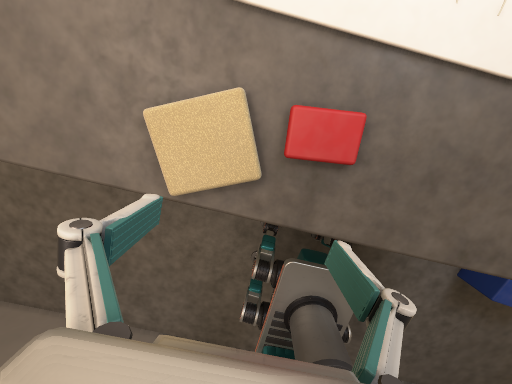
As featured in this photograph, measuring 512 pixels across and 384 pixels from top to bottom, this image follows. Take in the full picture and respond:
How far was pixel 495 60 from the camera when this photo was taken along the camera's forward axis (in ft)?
1.046

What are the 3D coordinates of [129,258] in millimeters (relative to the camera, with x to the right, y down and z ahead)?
(-843, 443, 1341)

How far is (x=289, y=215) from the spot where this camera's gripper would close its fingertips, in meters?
0.248

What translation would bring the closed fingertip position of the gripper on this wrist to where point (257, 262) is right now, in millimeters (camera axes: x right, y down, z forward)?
(12, 243, 619)

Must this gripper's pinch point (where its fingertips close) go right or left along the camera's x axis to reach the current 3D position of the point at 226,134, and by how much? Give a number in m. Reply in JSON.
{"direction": "left", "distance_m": 0.044}

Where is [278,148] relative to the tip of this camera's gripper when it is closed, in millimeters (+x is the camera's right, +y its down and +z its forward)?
(48, -113, 201)

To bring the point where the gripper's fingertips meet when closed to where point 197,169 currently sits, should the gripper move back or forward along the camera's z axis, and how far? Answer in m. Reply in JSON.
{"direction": "forward", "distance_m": 0.194}

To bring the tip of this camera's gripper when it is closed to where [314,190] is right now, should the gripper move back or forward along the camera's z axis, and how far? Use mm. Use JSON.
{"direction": "forward", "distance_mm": 221}

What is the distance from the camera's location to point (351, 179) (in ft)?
1.258

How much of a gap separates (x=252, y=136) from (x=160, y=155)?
16.6 centimetres

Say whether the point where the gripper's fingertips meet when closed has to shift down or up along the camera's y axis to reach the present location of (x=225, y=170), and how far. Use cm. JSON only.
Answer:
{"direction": "up", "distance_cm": 7.2}

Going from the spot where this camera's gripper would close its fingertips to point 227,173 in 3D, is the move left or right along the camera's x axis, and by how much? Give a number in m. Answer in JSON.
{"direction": "left", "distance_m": 0.045}

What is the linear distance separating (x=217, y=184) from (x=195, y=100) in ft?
0.477

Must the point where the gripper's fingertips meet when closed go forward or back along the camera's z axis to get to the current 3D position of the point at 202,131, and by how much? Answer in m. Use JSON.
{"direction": "forward", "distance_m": 0.175}

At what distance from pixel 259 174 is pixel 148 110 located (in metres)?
0.216

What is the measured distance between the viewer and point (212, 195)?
39.7 cm

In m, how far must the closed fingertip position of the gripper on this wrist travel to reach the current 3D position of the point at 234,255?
1.222

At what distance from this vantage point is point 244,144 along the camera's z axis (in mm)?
349

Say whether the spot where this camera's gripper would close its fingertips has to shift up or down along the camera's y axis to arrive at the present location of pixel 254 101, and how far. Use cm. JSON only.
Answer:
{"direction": "up", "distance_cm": 19.0}

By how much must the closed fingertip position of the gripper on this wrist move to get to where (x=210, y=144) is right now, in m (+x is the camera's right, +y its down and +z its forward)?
(-0.073, -0.116, 0.181)
